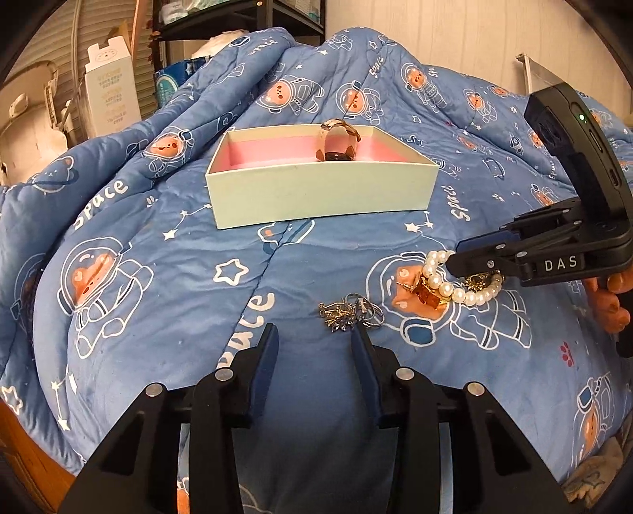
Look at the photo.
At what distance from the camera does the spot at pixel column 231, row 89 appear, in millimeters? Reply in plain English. The spot at pixel column 231, row 89 lies at roughly 281 millimeters from the camera.
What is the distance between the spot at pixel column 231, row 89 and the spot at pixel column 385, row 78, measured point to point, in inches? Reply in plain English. The 3D distance between the spot at pixel column 231, row 89 and the spot at pixel column 385, row 78 comes to 12.5 inches.
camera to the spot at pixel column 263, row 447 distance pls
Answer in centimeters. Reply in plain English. The estimated depth of the spot at pixel column 263, row 447 from the camera is 7.7 centimeters.
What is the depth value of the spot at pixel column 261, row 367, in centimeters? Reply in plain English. In camera coordinates, the spot at pixel column 261, row 367 has a depth of 8.5 centimeters.
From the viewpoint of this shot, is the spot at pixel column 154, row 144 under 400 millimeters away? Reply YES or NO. YES
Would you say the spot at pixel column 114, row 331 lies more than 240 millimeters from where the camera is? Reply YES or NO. NO
